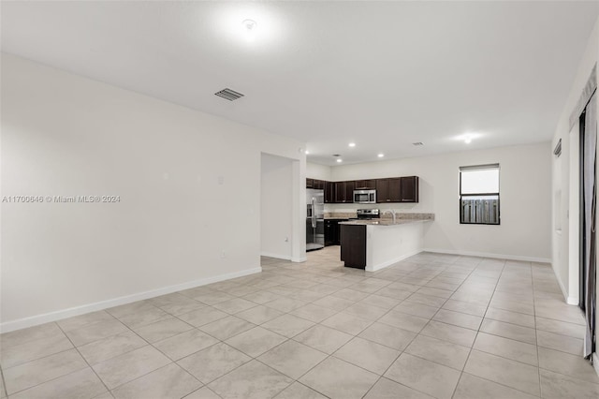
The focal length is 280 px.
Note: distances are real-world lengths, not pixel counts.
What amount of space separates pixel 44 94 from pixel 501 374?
5313mm

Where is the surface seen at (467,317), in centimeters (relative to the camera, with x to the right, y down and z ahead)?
(202, 141, 339)

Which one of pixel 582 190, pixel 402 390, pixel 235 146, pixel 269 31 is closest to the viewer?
pixel 402 390

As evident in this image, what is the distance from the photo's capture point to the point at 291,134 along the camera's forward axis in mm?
6172

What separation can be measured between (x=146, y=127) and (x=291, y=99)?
2155 millimetres

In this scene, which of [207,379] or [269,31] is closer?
[207,379]

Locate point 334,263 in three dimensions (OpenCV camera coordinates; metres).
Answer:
(0.81, 1.48, 6.50)

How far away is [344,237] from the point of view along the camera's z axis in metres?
6.16

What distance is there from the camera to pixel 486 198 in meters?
7.52

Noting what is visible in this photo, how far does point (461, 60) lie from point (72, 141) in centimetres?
463

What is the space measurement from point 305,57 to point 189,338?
10.3 feet

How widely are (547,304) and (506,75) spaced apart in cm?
308

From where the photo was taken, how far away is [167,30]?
2.58 metres

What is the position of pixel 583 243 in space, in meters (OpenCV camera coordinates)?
(3.64, 0.57, 3.60)

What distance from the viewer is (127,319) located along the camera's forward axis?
3.27 meters

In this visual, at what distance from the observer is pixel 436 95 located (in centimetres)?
401

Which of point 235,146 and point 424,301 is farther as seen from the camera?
point 235,146

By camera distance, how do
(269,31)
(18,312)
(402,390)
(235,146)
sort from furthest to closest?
(235,146)
(18,312)
(269,31)
(402,390)

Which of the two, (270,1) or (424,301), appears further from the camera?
(424,301)

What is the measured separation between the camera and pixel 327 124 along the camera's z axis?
543 cm

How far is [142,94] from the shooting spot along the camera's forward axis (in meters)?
4.03

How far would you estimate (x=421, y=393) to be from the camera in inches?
77.9

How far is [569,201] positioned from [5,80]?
280 inches
